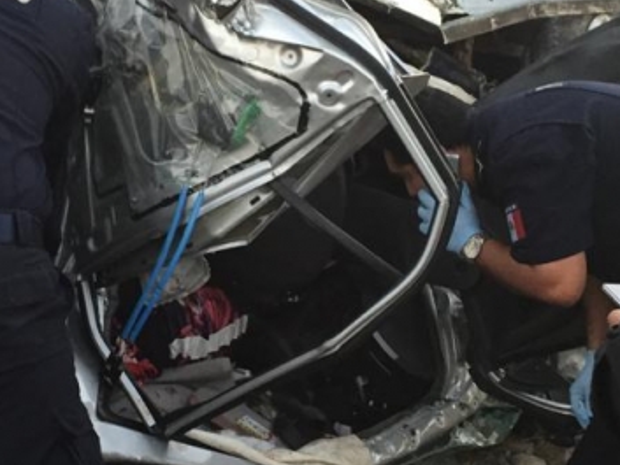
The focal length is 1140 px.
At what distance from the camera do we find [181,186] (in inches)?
92.4

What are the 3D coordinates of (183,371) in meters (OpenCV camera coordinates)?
(-0.30, 0.33, 2.72)

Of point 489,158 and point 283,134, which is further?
point 489,158

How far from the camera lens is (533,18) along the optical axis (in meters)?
3.82

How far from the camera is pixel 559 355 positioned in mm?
3333

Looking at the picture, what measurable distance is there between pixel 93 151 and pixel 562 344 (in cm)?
144

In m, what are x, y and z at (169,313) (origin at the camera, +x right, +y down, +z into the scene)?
(-0.35, 0.20, 2.81)

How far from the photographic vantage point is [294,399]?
10.3 ft

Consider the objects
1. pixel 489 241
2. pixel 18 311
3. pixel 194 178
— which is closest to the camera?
pixel 18 311

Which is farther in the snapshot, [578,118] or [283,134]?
[578,118]

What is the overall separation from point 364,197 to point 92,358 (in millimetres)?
833

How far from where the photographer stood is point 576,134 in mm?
2720

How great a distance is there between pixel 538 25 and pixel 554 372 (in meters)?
1.32

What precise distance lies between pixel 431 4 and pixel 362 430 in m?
1.31

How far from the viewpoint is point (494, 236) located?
2.82 metres

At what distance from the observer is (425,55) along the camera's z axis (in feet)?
11.9

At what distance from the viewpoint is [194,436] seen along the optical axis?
2601 millimetres

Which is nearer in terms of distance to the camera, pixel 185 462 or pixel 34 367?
pixel 34 367

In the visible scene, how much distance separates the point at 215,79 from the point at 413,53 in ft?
4.62

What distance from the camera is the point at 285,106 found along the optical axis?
2253 millimetres

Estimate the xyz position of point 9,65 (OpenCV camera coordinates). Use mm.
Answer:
(-556, -309, 2082)

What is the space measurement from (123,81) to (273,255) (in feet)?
1.86

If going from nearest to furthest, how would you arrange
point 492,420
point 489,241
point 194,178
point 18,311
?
point 18,311 → point 194,178 → point 489,241 → point 492,420
